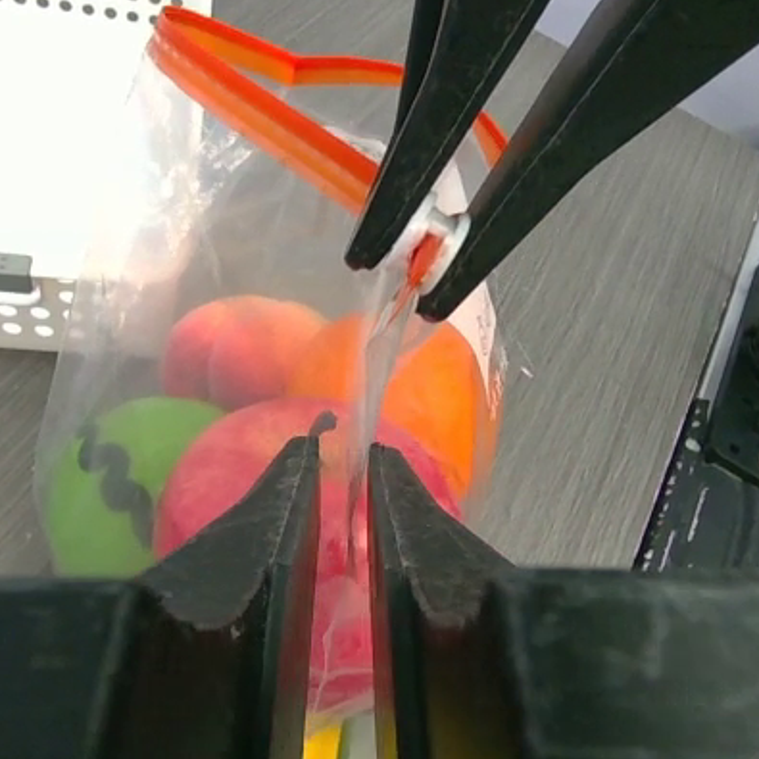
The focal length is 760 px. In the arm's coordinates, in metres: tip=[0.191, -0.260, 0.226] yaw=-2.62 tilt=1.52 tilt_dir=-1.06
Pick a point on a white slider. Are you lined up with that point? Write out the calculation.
White slider: pixel (423, 258)
Going straight down, the gripper lands at: (245, 702)
Offset right in the picture: about 0.006 m
Offset up in the picture: about 0.015 m
Picture right, in the arm's axes = (cos(yaw), sin(yaw)) = (cos(-2.62), sin(-2.62)) = (-0.867, -0.498)
Picture up, in the arm's axes = (-sin(yaw), cos(yaw)) = (0.498, -0.867)
Move = offset right * picture right + offset up * picture up = 0.006 * (-0.867, -0.498) + 0.015 * (0.498, -0.867) = (0.002, -0.016) m
New position = tip + move = (0.191, -0.260) + (0.002, -0.016) = (0.193, -0.276) m
Distance to move = sqrt(0.002^2 + (-0.016)^2) = 0.016 m
Lined up (within 0.02 m)? 0.016 < 0.02, so yes
